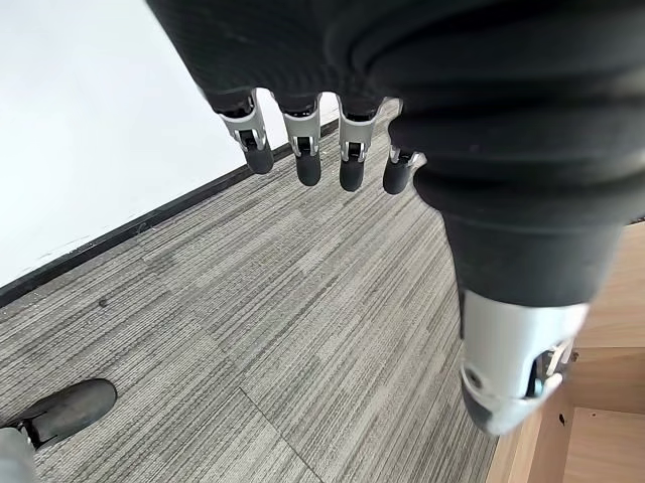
[request] I'd like to know the distance between the surface at (x=271, y=84) and the surface at (x=155, y=293). Use a full sentence.
[reply] Between the surface at (x=271, y=84) and the surface at (x=155, y=293), the distance is 570 millimeters.
[request] Give me the range from the camera to the surface at (x=392, y=274). Use a full sentence.
[reply] The camera is separated from the surface at (x=392, y=274) by 902 millimeters.
[request] Let me know the depth of the surface at (x=271, y=84). Use a full sentence.
[reply] The surface at (x=271, y=84) appears at a camera distance of 76 millimeters.
[request] What's the distance to the surface at (x=388, y=74) from the camera position? Use a full sentence.
[reply] The z-distance from the camera to the surface at (x=388, y=74) is 59 millimeters.
